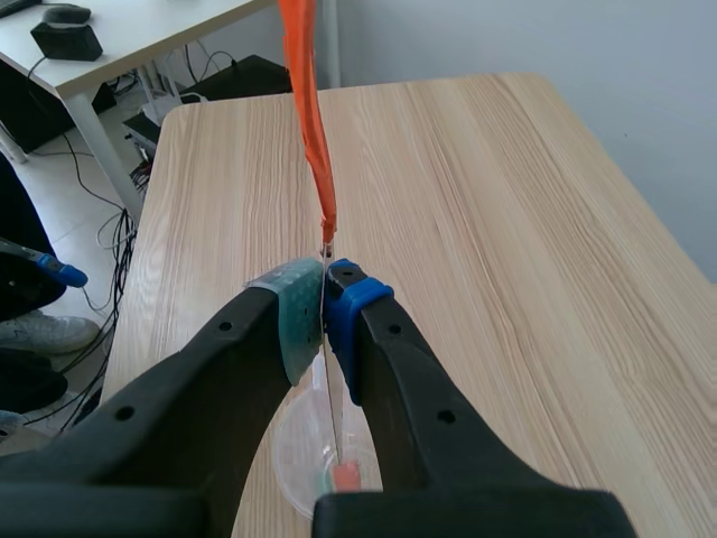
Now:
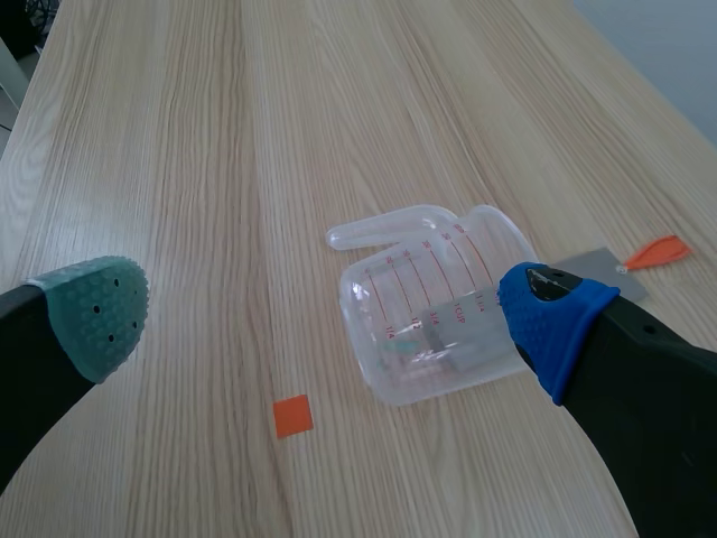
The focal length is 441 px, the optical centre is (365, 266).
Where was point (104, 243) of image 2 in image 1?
hidden
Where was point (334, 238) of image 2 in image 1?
hidden
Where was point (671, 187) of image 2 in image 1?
[647, 295]
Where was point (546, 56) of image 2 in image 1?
[552, 170]
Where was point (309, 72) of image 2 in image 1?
[358, 186]
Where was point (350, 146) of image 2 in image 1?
[390, 255]
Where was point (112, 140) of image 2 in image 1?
[209, 247]
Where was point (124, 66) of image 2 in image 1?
[215, 181]
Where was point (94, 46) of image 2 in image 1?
[191, 162]
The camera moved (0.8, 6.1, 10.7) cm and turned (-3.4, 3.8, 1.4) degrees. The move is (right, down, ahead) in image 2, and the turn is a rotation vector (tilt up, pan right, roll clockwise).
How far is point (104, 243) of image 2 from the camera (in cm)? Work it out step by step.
Match in image 1: hidden, so can't triangulate
Estimated depth ≈ 30.8 cm
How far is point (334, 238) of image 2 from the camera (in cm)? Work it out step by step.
Match in image 1: hidden, so can't triangulate
Estimated depth ≈ 31.7 cm
